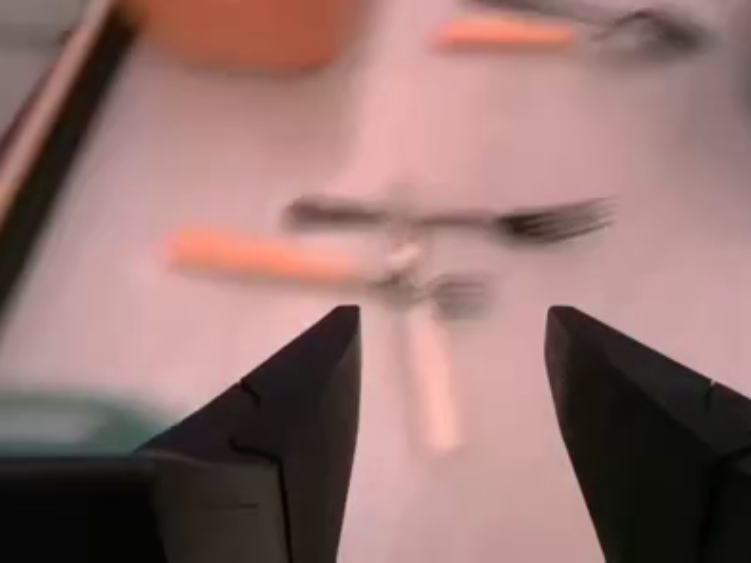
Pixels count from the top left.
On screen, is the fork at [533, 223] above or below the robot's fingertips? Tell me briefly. The fork at [533, 223] appears above the robot's fingertips in the photo.
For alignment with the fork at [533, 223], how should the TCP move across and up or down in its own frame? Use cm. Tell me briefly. It's 8.2 centimeters to the right and 8.6 centimeters down.
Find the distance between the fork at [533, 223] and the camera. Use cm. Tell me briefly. Around 42.1 centimeters.
